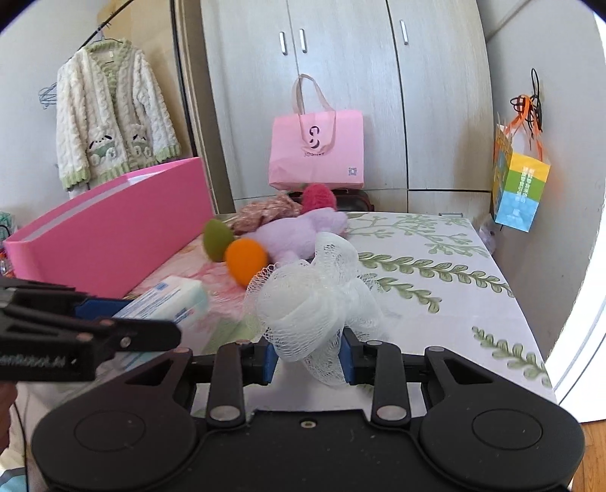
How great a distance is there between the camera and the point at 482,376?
0.226 ft

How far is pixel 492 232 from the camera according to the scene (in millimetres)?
875

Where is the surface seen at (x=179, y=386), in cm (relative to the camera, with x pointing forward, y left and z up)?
(6.9, 3.6, -3.4)

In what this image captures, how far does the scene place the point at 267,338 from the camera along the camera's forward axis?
0.394 feet

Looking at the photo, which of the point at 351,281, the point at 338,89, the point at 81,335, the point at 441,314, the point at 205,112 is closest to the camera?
the point at 81,335

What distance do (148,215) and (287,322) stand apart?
0.269 m

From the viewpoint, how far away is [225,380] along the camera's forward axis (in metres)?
0.073

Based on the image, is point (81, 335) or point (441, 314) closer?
point (81, 335)

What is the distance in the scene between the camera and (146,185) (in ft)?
0.936

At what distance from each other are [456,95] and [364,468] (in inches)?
42.36

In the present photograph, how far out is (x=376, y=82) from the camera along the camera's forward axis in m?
0.792

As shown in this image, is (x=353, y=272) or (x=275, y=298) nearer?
(x=275, y=298)

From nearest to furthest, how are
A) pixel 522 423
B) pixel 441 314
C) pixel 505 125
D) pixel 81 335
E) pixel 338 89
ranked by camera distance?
pixel 522 423 → pixel 81 335 → pixel 441 314 → pixel 505 125 → pixel 338 89

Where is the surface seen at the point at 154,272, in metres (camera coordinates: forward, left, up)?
(0.312, 0.188, -0.005)

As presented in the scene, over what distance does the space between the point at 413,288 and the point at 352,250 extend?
10.7 cm

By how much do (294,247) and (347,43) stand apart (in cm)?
89.6

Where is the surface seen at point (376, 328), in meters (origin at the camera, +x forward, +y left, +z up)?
(0.145, -0.037, -0.032)

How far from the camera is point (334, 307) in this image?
0.126m

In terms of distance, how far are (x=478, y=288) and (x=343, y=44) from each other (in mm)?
942

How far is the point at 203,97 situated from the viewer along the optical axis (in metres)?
1.074

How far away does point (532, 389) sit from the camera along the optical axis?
122mm

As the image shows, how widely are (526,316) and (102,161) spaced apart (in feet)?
4.970
